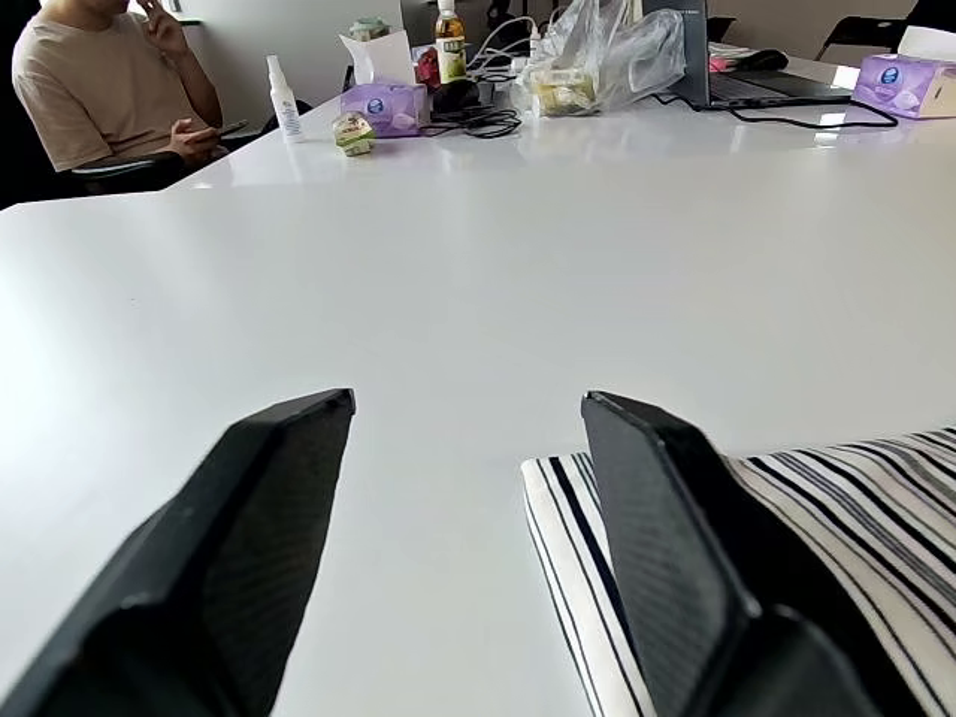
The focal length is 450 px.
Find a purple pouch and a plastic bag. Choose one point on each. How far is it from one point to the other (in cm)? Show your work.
Purple pouch: pixel (393, 108), depth: about 66.1 cm
Plastic bag: pixel (592, 63), depth: about 68.1 cm
Difference in the image plane: about 30.5 cm
Depth difference = 68.1 - 66.1 = 2.0 cm
Distance = sqrt(difference in the image plane^2 + depth difference^2) = sqrt(30.5^2 + 2.0^2) = 30.6 cm
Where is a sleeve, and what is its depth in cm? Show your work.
Position in the image: (70, 138)
Opposite edges: (37, 127), (81, 104)
Size in the image = sqrt((81 - 37)^2 + (127 - 104)^2) = 50 px
True size: about 10.3 cm
Depth = focal length * true size / size in the image = 450 * 10.3 / 50 = 92.7 cm
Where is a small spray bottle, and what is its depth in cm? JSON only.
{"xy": [284, 118], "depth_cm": 70.3}
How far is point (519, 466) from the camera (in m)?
0.18
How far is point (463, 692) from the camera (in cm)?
12.4
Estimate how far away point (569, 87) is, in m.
0.70
